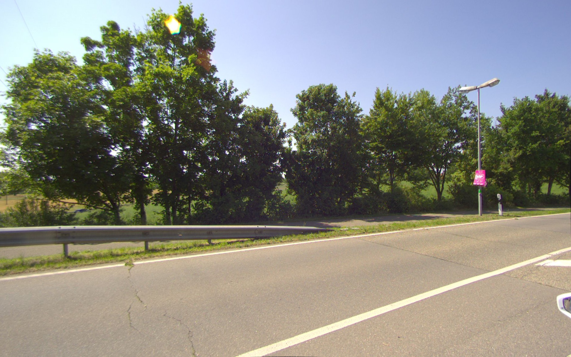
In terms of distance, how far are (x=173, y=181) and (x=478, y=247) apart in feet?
39.2

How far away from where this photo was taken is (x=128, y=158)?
11.9 meters

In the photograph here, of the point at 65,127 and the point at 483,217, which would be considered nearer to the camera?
the point at 65,127

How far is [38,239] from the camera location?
5176mm

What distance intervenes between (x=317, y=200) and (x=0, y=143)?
13.0 metres

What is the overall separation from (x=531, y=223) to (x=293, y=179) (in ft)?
34.8

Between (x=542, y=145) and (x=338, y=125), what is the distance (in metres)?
24.5

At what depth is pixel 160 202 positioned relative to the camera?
43.5 ft

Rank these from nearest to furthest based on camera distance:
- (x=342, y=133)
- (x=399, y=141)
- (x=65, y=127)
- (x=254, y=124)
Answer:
(x=65, y=127), (x=254, y=124), (x=342, y=133), (x=399, y=141)

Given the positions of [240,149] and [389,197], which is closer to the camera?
[240,149]

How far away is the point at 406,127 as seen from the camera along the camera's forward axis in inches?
785

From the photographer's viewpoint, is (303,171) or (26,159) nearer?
(26,159)

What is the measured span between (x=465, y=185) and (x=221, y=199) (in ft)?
63.8

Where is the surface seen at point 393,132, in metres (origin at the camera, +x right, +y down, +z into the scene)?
(7.07, -3.09, 19.58)

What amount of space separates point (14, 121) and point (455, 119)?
2788 centimetres

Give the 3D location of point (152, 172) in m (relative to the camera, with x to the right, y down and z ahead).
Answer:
(-6.48, -0.36, 14.04)

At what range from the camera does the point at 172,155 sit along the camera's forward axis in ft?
39.9

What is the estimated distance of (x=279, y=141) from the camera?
1454 cm

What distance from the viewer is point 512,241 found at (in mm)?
7616

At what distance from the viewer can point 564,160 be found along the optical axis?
1119 inches

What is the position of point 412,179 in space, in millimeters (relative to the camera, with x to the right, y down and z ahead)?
(9152, -93, 21422)

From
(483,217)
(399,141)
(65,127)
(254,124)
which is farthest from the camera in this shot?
(399,141)

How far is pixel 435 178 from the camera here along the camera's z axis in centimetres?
2463
